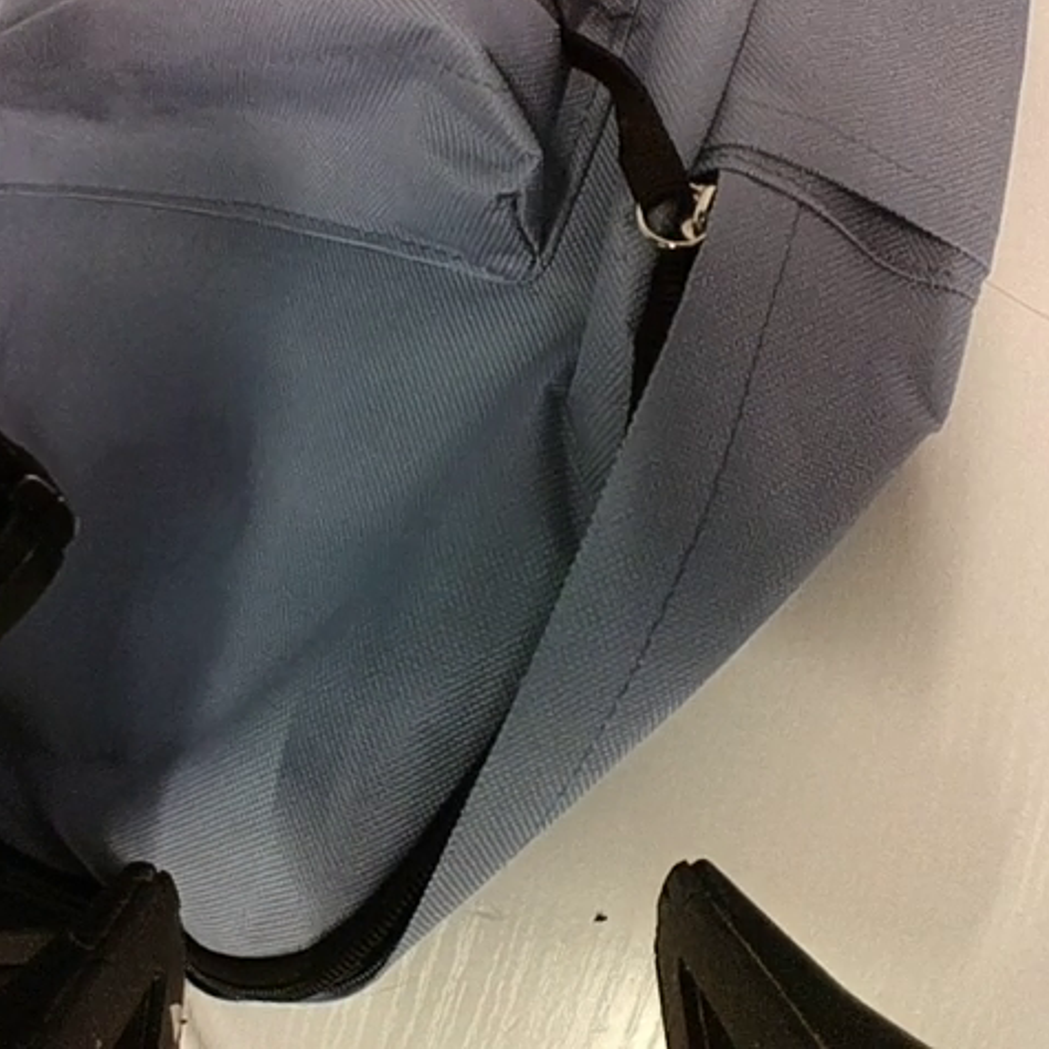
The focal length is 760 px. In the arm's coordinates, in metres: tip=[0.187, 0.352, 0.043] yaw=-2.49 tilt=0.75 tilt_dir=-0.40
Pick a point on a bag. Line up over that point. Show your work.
Bag: pixel (456, 347)
Where the gripper would land: (511, 855)
Gap right in the picture: about -0.009 m
Gap up in the picture: about 0.090 m
Picture right, in the arm's axes = (cos(yaw), sin(yaw)) = (cos(-2.49), sin(-2.49)) = (-0.795, -0.606)
Picture up, in the arm's axes = (-sin(yaw), cos(yaw)) = (0.606, -0.795)
Move = gap right * picture right + gap up * picture up = -0.009 * (-0.795, -0.606) + 0.090 * (0.606, -0.795) = (0.062, -0.066) m
Goal = tip + move = (0.187, 0.352) + (0.062, -0.066) = (0.249, 0.286) m
Length of the move = sqrt(0.062^2 + (-0.066)^2) = 0.091 m
Lined up before the move (within 0.02 m)? 0.091 >= 0.02, so no
